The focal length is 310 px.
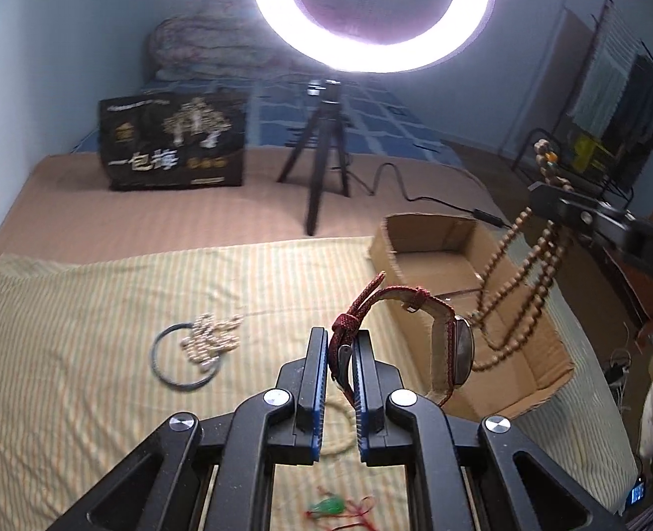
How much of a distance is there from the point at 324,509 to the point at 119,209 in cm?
43.1

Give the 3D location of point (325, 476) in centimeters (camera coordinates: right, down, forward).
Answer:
(-0.2, 16.9, 20.4)

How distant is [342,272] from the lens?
35.8cm

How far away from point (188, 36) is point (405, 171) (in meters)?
0.840

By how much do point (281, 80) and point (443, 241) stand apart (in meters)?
0.874

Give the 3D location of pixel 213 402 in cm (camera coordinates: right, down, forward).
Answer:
(-9.6, 11.6, 22.9)

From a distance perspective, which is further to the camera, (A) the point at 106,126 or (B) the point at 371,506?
(A) the point at 106,126

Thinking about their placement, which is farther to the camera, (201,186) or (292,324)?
(201,186)

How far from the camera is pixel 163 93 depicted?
12.51 inches

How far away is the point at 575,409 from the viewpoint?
0.266 m

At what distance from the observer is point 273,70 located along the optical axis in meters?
0.896

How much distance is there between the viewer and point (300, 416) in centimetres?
7.5

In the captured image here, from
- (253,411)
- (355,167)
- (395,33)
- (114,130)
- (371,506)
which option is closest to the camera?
(253,411)

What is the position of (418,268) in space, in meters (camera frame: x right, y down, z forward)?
(0.116, 0.004, 0.377)

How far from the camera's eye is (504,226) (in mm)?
516

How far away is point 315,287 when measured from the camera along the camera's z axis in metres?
0.335

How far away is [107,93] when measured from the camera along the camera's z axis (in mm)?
579

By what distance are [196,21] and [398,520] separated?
1213 millimetres

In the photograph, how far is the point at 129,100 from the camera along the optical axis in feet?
1.003

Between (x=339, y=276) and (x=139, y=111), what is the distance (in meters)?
0.350

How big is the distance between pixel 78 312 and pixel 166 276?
0.112 m

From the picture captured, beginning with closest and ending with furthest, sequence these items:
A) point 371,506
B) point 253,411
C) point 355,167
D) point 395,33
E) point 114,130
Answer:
point 253,411
point 371,506
point 395,33
point 114,130
point 355,167

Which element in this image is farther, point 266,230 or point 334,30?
point 266,230
